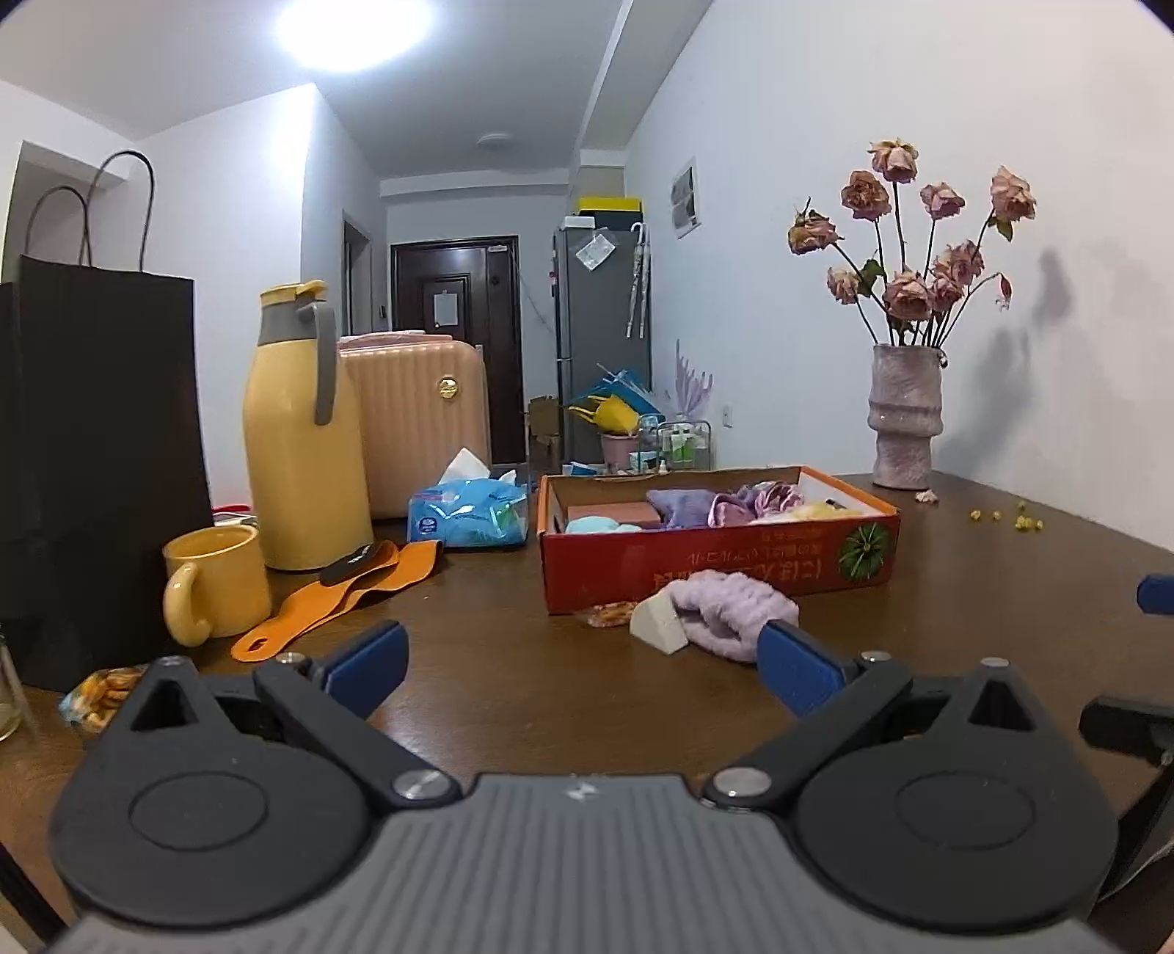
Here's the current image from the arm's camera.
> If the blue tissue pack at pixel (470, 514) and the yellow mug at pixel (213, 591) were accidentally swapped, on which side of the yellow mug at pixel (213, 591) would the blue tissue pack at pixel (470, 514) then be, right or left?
left
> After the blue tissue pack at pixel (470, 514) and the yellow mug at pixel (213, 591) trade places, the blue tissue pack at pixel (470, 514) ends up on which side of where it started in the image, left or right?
left
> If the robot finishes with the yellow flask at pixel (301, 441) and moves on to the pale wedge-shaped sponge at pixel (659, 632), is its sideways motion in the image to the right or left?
right
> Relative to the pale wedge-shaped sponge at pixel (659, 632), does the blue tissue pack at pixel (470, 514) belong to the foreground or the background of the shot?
the background
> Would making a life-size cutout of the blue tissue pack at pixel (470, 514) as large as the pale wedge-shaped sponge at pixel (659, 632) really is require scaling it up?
no
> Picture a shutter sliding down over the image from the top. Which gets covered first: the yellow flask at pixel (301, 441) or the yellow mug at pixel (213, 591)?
the yellow flask
